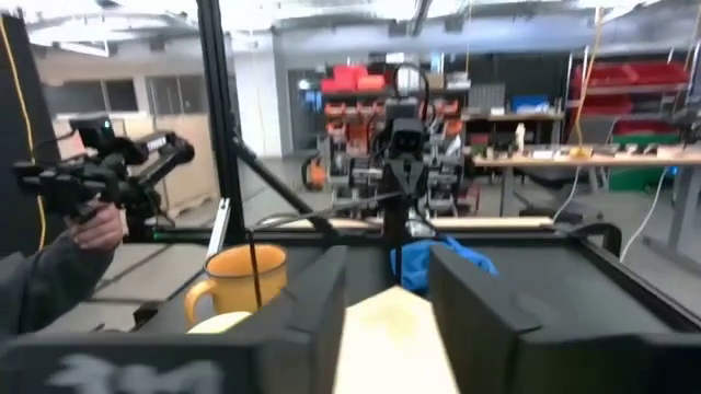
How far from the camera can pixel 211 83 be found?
685 mm

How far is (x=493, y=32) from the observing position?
12.910ft

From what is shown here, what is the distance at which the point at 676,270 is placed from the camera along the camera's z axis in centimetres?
202.0

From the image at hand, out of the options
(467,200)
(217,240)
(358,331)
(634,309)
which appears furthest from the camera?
(467,200)

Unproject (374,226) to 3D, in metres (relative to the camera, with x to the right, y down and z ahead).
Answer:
(0.047, 0.064, 0.808)

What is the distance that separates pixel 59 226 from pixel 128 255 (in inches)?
24.02

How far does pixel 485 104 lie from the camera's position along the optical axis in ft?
12.146

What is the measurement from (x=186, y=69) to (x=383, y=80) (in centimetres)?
315.3

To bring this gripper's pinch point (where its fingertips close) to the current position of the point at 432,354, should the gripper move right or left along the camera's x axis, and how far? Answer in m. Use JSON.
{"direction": "right", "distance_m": 0.067}

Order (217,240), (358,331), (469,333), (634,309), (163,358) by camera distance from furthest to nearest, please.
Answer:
(217,240) → (634,309) → (358,331) → (469,333) → (163,358)

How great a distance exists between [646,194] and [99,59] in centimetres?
580.6

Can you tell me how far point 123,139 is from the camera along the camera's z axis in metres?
0.737

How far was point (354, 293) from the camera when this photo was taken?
55.3 cm

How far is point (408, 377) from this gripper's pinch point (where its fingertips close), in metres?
0.258

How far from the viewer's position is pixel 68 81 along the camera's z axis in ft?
12.337

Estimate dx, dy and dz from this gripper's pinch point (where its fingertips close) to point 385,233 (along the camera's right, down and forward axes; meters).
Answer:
(0.055, 0.056, 0.627)

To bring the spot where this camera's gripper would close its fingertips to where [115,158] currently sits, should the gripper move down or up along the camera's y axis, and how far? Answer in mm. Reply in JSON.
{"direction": "up", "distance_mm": 99}

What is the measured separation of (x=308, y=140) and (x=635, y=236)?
3.547m

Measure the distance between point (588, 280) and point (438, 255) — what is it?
0.586m

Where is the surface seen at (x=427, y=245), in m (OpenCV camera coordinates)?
(0.131, 0.084, 0.626)

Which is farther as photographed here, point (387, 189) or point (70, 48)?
point (70, 48)

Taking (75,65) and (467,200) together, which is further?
(75,65)

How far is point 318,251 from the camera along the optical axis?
0.713 meters

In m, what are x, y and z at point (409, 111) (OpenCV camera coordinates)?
(0.093, -0.144, 0.595)

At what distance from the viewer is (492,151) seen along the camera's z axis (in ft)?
7.446

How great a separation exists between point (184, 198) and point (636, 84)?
446.9cm

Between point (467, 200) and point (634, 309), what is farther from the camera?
point (467, 200)
